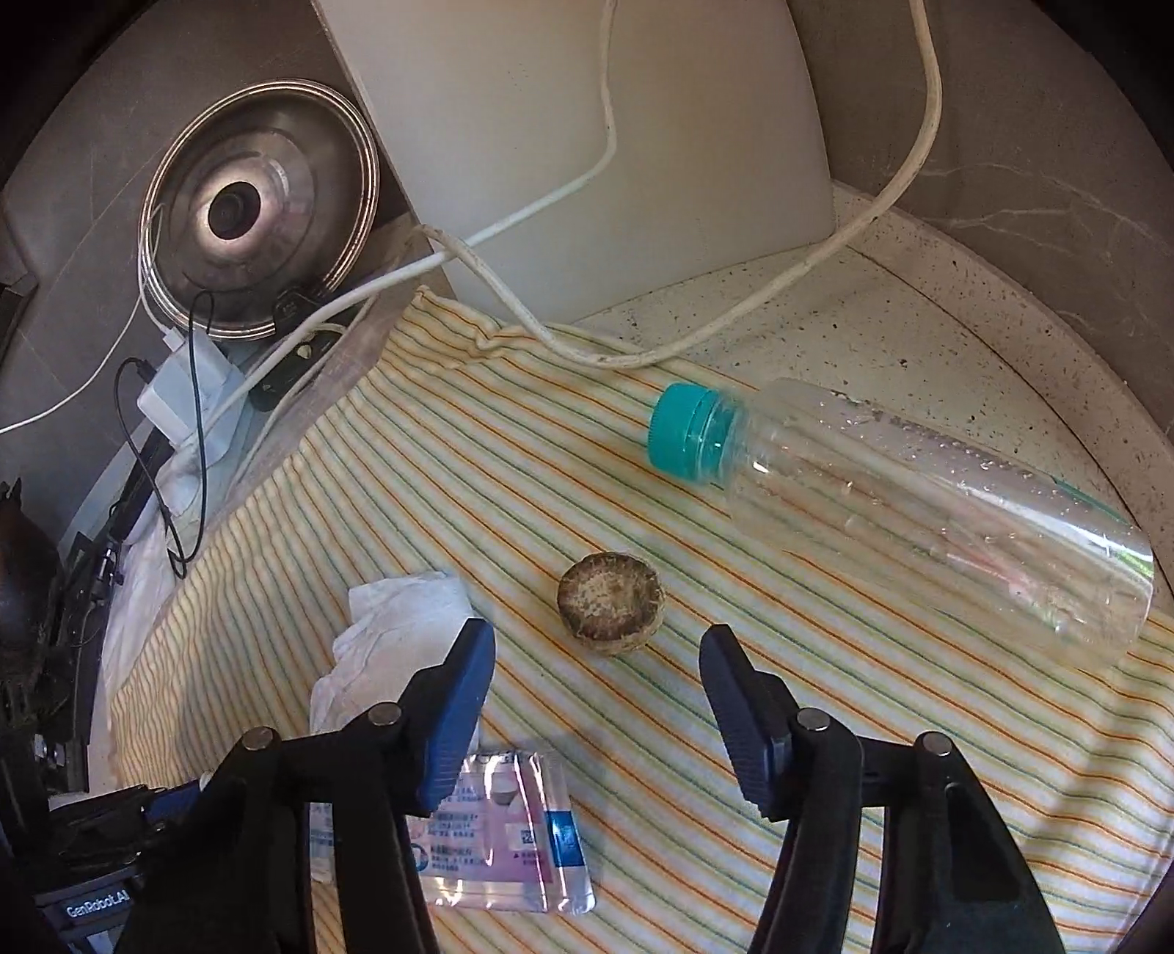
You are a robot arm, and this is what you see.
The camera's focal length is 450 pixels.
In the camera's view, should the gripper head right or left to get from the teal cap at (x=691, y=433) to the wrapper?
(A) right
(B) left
B
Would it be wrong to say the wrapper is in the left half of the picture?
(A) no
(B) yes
A
